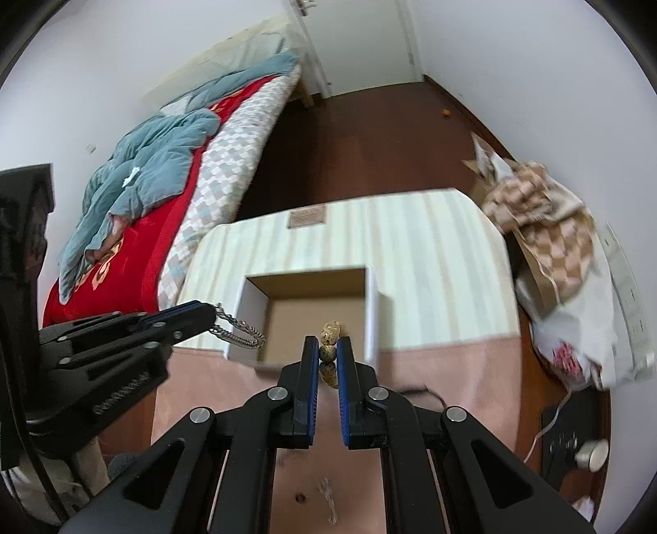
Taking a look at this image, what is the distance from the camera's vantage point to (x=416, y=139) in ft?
4.032

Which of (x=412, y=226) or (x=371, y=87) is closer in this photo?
(x=412, y=226)

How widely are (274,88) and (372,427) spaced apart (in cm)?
152.0

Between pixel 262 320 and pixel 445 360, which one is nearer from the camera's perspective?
pixel 445 360

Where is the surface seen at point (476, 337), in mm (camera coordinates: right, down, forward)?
(193, 76, 280)

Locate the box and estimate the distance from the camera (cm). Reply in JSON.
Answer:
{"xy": [316, 311], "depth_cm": 36.9}

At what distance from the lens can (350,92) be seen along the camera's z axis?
72.91 inches

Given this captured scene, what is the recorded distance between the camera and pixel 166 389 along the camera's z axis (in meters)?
0.379

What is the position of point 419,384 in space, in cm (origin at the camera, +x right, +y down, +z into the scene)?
(11.4, 12.9, 27.8)

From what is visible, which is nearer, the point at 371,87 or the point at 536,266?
the point at 536,266

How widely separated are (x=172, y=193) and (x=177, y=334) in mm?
675

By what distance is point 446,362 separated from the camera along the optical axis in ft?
0.917

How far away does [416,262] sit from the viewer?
1.181 ft

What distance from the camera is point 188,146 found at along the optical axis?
0.690 metres

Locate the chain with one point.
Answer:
(240, 330)

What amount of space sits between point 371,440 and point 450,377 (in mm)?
258

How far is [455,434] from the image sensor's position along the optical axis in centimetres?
5.3

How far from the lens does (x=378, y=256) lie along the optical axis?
38.5 cm

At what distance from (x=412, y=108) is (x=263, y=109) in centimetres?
111.1
